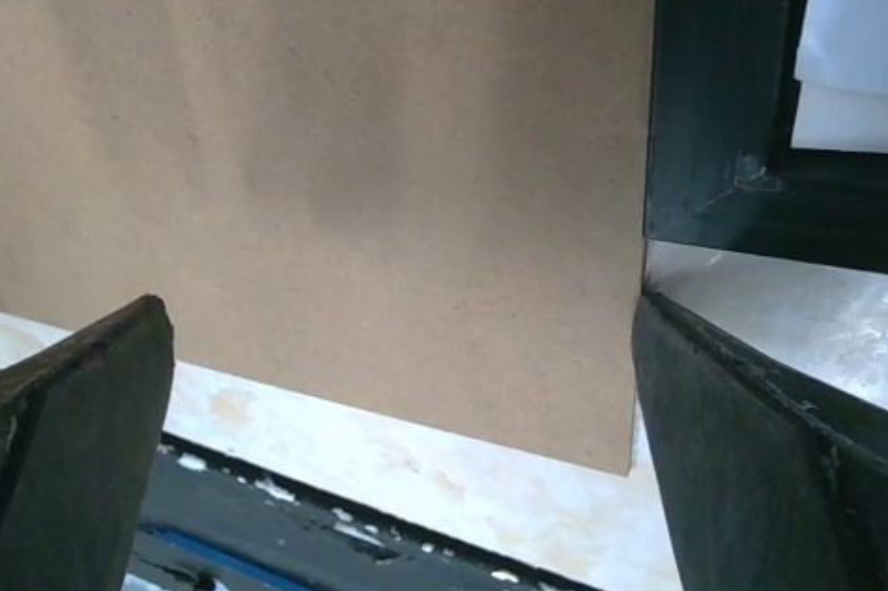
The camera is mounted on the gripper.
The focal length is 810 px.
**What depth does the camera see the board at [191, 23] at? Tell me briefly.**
Somewhere near 14.6 centimeters.

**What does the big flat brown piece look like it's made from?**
It looks like a pressed-wood fibre material such as MDF or hardboard.

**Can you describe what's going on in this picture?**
A plain brown board lies on a pale, marbled surface, with two dark gripper fingers reaching in from the lower left and right. A dark frame-like object with something white inside it sits in the upper right corner. Along the bottom is a dark, worn edge with chipped white patches and a strip of blue.

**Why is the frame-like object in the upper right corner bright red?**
It isn't red; it's a very dark, blackish-green colour.

